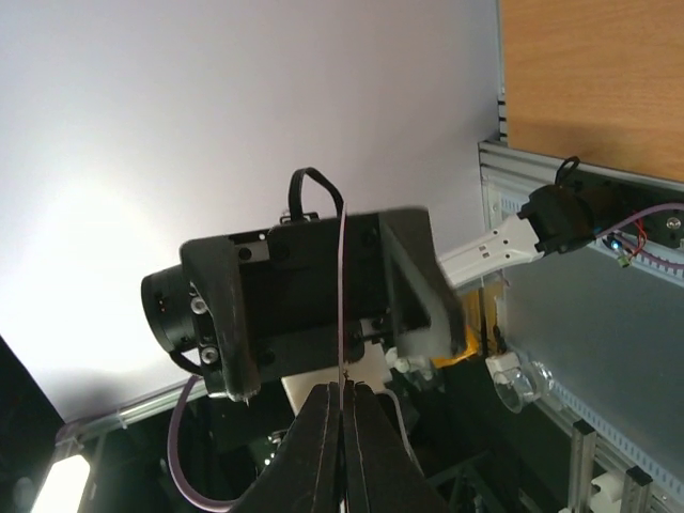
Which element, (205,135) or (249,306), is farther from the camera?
(205,135)

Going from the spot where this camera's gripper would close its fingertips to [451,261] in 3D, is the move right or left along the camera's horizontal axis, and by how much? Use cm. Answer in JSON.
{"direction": "right", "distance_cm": 14.8}

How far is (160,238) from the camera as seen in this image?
2.342ft

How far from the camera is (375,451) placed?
0.062 metres

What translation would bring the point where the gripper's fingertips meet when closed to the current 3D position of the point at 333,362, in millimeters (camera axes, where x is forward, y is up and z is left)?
(101, -17, 3)

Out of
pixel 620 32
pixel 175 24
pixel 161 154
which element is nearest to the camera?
pixel 620 32

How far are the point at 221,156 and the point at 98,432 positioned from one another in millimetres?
581

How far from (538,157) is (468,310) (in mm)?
538

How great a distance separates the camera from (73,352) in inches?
29.01

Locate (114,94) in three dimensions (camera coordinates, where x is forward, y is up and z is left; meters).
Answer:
(0.616, 0.235, 0.332)

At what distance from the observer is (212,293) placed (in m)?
0.133

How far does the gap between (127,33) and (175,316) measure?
1.740 feet

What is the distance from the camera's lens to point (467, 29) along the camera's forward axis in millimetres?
747

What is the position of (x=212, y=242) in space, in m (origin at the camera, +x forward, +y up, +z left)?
(0.164, 0.004, 0.049)

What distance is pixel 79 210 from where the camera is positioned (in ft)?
2.154

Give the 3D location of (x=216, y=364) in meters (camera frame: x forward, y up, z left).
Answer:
(0.166, -0.044, 0.048)

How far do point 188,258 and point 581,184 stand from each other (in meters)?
0.624

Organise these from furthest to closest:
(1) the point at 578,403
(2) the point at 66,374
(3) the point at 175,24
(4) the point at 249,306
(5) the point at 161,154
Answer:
(1) the point at 578,403
(2) the point at 66,374
(5) the point at 161,154
(3) the point at 175,24
(4) the point at 249,306

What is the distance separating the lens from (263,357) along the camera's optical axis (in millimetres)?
190

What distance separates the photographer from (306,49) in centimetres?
67.7

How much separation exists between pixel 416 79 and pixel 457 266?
38.7 cm

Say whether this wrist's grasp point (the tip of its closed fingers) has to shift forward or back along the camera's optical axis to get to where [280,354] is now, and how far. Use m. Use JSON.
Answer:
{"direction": "forward", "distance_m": 0.096}

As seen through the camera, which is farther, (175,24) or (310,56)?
(310,56)

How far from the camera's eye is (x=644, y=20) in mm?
471

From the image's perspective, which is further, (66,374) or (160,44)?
(66,374)

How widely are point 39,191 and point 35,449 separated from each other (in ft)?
6.871

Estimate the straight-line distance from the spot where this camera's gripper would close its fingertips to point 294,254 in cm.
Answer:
10.2
